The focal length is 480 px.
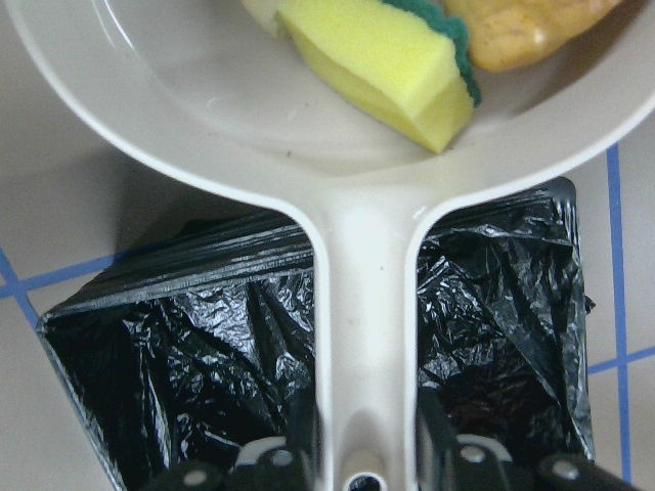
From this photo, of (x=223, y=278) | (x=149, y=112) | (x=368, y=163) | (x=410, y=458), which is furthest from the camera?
(x=223, y=278)

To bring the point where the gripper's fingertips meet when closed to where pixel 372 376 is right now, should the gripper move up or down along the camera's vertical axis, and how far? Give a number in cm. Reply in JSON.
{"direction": "up", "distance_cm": 1.8}

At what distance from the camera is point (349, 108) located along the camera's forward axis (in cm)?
19.8

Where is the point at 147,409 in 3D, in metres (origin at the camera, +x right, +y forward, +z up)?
(-0.129, 0.339, -0.116)

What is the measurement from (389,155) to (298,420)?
11.3 cm

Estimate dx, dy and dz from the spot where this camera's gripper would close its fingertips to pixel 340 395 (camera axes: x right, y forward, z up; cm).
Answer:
(-0.9, -1.7, 1.3)

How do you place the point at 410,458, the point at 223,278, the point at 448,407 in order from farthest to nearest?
1. the point at 448,407
2. the point at 223,278
3. the point at 410,458

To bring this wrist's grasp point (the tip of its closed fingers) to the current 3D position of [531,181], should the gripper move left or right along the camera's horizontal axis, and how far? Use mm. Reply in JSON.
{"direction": "right", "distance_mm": 52}

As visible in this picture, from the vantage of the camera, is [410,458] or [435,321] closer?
[410,458]

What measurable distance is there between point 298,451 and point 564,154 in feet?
0.398

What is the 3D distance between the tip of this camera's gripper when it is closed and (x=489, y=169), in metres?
0.096

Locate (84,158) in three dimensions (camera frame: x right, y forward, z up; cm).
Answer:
(-17.1, 33.3, 6.3)

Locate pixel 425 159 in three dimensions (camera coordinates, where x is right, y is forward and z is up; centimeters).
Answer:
(4.0, 19.6, 3.6)

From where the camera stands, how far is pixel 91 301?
0.263 metres

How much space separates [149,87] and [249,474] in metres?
0.146

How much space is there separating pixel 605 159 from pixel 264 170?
31.3cm

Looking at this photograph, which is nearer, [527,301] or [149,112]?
[149,112]

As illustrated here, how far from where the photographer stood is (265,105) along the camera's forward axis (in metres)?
0.199

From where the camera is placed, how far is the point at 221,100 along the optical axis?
197 mm

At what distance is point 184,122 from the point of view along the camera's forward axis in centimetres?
19.0

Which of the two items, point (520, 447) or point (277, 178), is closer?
point (277, 178)

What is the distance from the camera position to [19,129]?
1.055 feet

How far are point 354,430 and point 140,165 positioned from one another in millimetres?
267

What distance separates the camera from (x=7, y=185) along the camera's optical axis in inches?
13.09

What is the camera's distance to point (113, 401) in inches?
12.13

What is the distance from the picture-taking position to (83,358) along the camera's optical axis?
28.8 cm

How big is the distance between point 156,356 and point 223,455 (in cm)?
10.5
